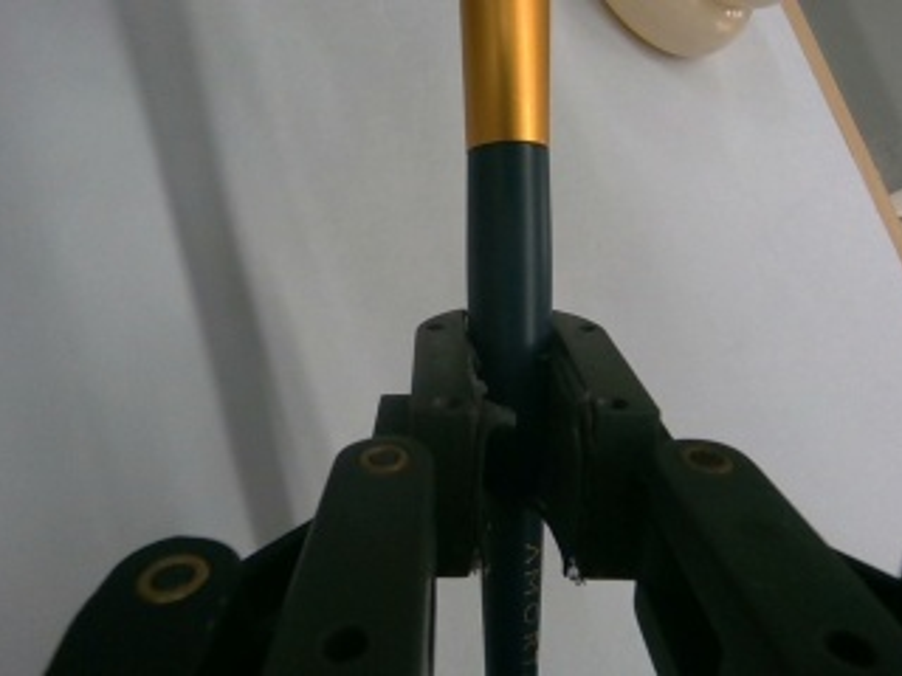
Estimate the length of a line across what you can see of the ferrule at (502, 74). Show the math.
True span ~ 1.1 cm
Edge pixels: (463, 74), (548, 74)
Apparent span = 548 - 463 = 85 px
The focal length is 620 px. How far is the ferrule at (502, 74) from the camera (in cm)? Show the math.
Depth = focal length * true span / apparent span = 620 * 1.1 / 85 = 8.0 cm
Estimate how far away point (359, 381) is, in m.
0.157
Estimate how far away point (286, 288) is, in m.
0.155
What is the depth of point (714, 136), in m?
0.294
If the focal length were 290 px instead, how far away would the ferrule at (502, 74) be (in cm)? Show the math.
Depth = focal length * true span / apparent span = 290 * 1.1 / 85 = 3.8 cm
